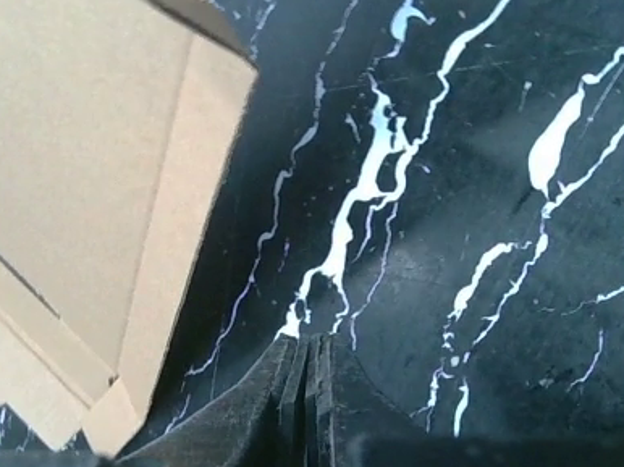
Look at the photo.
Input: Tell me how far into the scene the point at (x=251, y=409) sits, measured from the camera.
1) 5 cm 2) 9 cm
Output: 2)
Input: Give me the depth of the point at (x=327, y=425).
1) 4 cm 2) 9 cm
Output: 2)
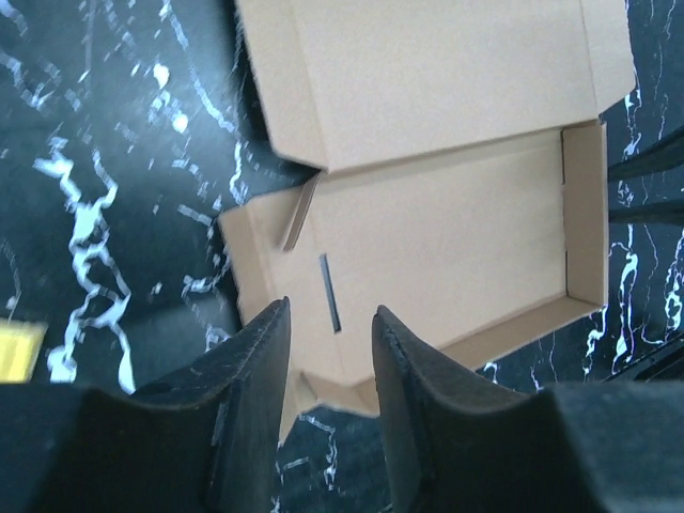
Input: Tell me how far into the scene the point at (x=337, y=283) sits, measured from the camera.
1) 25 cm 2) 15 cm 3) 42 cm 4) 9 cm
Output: 1)
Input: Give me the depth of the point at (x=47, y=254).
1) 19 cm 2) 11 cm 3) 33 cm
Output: 1)
